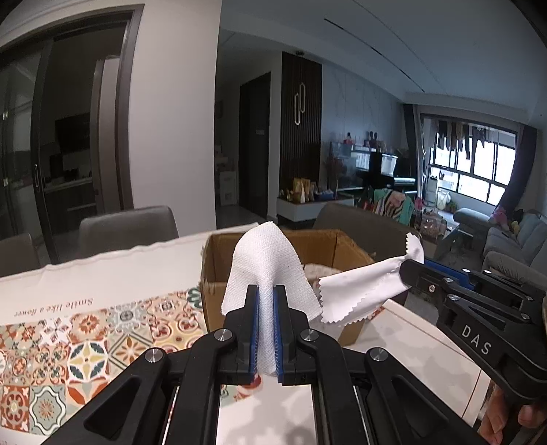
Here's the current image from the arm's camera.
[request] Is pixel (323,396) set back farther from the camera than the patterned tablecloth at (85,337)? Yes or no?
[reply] no
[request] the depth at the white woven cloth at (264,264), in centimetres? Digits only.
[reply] 13.8
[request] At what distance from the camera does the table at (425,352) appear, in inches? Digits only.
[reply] 11.1
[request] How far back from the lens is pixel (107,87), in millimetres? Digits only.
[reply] 1035
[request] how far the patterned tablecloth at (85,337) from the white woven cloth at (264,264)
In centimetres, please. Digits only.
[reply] 40.6
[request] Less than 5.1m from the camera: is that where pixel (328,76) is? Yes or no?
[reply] yes
